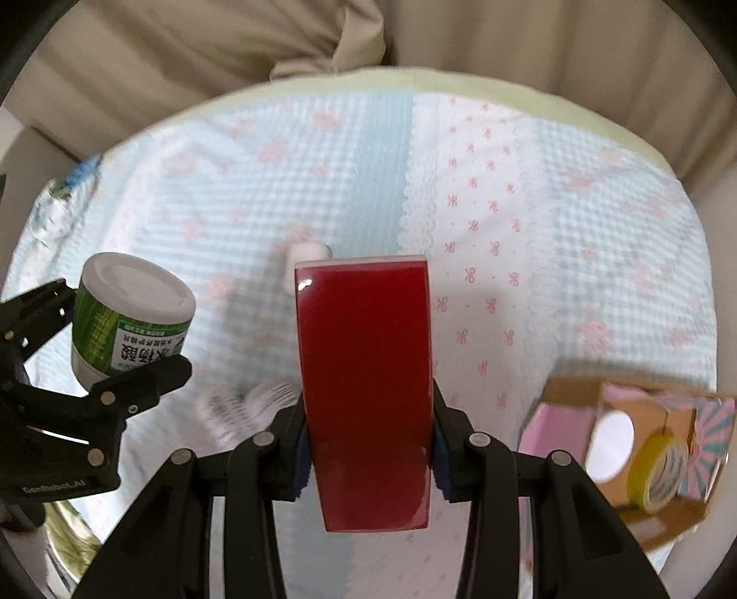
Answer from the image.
Euclidean distance the glossy red box @ (x=365, y=368) to the bed @ (x=529, y=194): 0.311 meters
sensor-to-point (x=525, y=213) distance: 0.270 meters
the glossy red box @ (x=365, y=368) vs the bed @ (x=529, y=194) farther: The bed
point (x=403, y=218) observed depth: 0.290 meters
distance camera to point (x=481, y=357): 0.251 meters
distance from camera to point (x=347, y=419): 0.083 meters
